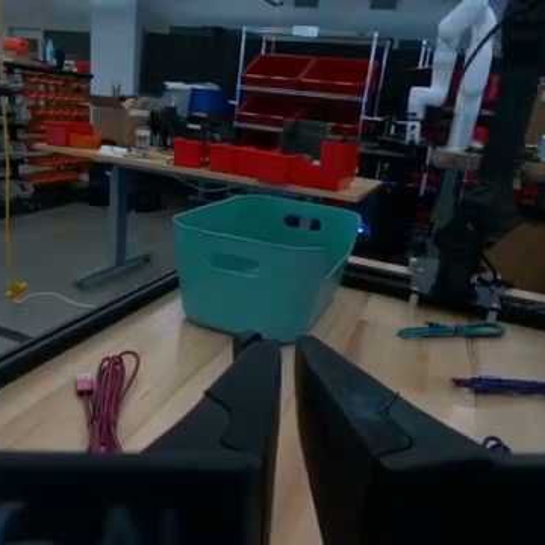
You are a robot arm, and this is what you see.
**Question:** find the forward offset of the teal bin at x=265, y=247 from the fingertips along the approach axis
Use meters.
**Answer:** 0.384 meters

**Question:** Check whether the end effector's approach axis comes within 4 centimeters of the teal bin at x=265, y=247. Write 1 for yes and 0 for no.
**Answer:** 0

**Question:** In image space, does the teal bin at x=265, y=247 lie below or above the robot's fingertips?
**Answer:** above

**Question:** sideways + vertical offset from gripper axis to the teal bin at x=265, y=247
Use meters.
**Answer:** 0.004 meters to the right / 0.087 meters down

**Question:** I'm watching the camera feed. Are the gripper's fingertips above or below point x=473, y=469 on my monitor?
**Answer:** above

